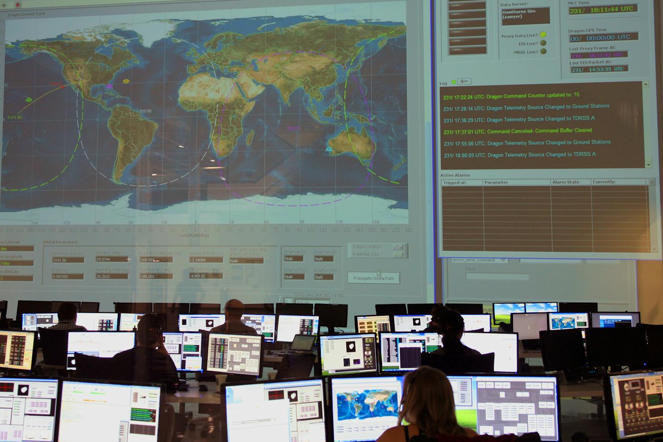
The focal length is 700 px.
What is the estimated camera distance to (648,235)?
27.6ft

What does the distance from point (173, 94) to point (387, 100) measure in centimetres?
283

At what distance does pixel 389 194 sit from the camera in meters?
8.81

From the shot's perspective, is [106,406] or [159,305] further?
[159,305]

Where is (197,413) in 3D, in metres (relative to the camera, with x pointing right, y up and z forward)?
(-1.14, -1.62, 5.94)

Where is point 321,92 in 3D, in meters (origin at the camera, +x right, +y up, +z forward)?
(-0.13, 1.65, 8.99)

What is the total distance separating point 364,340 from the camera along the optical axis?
5.21m

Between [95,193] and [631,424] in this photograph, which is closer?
[631,424]

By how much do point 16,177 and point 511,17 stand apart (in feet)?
22.4

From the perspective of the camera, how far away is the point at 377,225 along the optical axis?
8.80 meters

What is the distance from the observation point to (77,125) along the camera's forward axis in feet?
30.7

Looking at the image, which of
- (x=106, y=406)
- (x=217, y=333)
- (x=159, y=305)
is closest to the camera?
(x=106, y=406)

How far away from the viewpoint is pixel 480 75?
8.72 m

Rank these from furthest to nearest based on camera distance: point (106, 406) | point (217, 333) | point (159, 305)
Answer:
point (159, 305) > point (217, 333) > point (106, 406)

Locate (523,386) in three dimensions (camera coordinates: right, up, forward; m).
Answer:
(0.89, -0.77, 3.31)

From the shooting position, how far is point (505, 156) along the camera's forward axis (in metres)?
8.64

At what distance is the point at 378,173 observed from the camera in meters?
8.85

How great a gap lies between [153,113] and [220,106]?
914mm

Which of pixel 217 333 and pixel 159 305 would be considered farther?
pixel 159 305

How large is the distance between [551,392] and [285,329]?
394 centimetres

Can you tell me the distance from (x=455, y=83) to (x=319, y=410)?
20.7 ft

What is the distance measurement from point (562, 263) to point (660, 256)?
1.10 metres

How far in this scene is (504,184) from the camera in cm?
863
